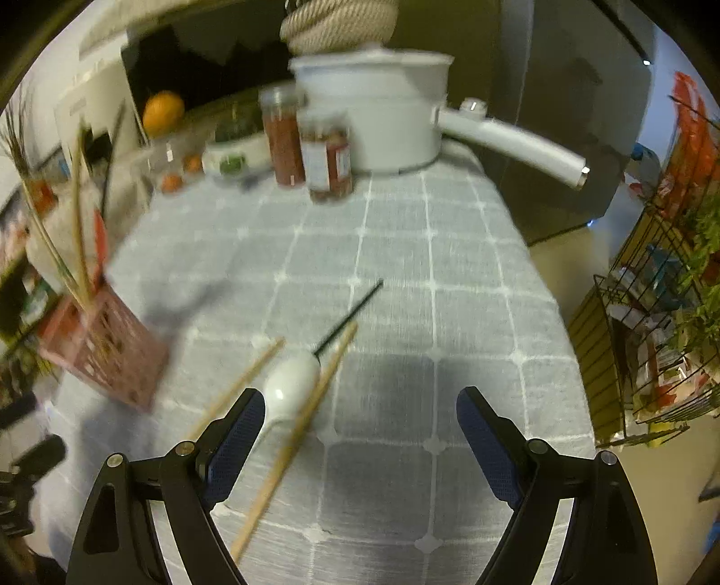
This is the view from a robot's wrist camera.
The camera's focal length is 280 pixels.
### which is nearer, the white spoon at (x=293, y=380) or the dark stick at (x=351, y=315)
the white spoon

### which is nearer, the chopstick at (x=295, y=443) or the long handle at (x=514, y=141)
the chopstick

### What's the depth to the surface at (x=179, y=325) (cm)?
23.2 cm

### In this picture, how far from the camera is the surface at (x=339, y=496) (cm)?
15.1 cm

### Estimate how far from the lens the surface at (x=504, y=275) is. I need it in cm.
24.6 cm

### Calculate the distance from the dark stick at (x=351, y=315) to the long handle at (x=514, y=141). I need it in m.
0.278 m

